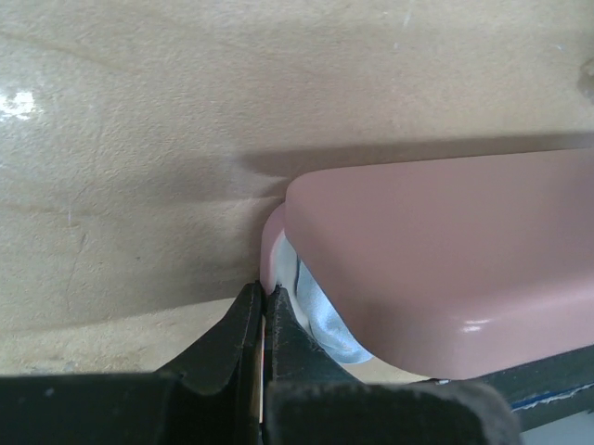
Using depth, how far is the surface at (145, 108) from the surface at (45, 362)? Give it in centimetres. 10.0 cm
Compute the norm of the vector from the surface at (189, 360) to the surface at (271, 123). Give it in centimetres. 7.0 cm
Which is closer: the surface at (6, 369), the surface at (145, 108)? The surface at (145, 108)
